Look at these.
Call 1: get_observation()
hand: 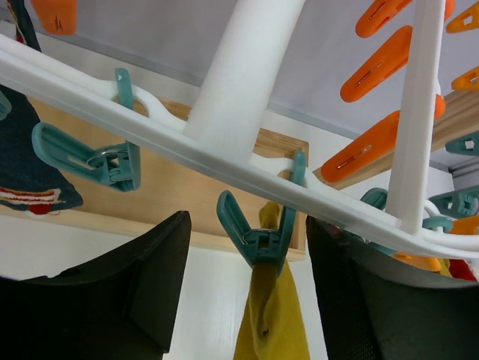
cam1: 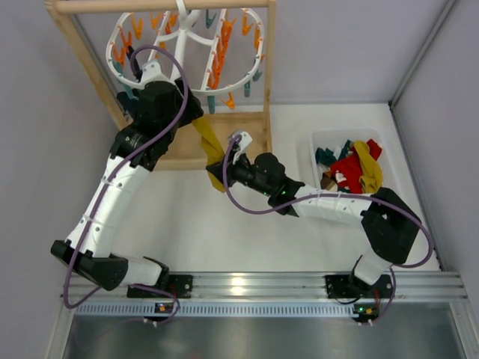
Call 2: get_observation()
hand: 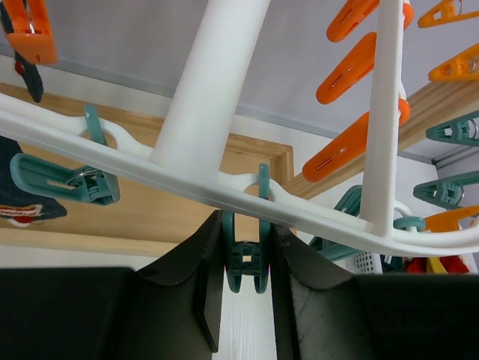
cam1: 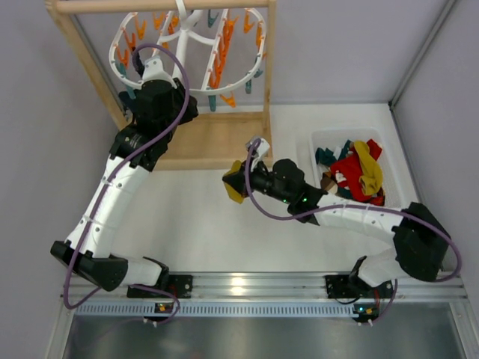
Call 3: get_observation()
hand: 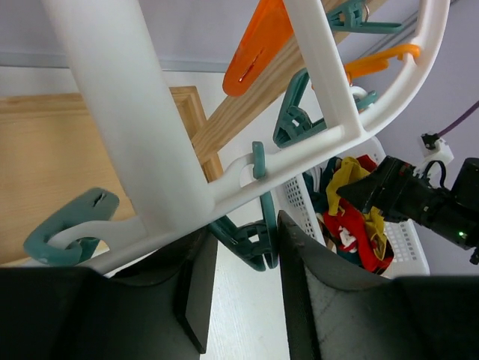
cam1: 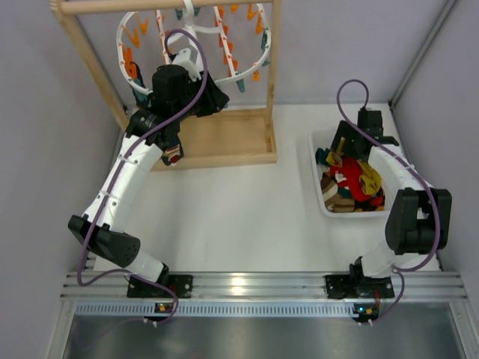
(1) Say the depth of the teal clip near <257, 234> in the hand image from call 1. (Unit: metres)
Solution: From where the picture was taken, the teal clip near <257, 234> in the hand image from call 1 is about 0.130 metres away.
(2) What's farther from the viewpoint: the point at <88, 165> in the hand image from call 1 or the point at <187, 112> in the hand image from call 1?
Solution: Measured from the camera, the farther of the point at <88, 165> in the hand image from call 1 and the point at <187, 112> in the hand image from call 1 is the point at <187, 112> in the hand image from call 1.
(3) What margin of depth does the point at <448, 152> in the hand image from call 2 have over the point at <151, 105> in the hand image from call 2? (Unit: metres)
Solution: The camera's distance to the point at <448, 152> in the hand image from call 2 is greater than its distance to the point at <151, 105> in the hand image from call 2 by 0.250 metres.
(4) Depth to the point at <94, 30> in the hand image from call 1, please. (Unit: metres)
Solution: In camera coordinates, the point at <94, 30> in the hand image from call 1 has a depth of 0.545 metres.
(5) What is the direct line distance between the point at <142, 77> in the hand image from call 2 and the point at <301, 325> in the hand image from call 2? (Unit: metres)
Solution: Between the point at <142, 77> in the hand image from call 2 and the point at <301, 325> in the hand image from call 2, the distance is 0.635 metres.
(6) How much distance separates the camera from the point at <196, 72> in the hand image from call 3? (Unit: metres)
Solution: The z-distance from the camera to the point at <196, 72> in the hand image from call 3 is 0.615 metres.
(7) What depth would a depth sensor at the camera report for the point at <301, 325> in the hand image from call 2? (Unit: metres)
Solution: The distance from the camera to the point at <301, 325> in the hand image from call 2 is 0.059 metres.
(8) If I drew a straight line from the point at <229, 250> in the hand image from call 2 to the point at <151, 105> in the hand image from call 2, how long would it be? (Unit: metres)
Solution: The point at <229, 250> in the hand image from call 2 and the point at <151, 105> in the hand image from call 2 are 0.527 metres apart.
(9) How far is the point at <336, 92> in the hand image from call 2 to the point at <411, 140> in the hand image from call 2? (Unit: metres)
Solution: In the real scene, the point at <336, 92> in the hand image from call 2 and the point at <411, 140> in the hand image from call 2 are separated by 0.154 metres, point to point.
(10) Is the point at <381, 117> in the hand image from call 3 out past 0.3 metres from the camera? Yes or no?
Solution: No.
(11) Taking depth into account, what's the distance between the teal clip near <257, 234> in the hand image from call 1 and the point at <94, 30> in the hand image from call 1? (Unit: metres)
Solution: The real-world distance between the teal clip near <257, 234> in the hand image from call 1 and the point at <94, 30> in the hand image from call 1 is approximately 0.590 metres.
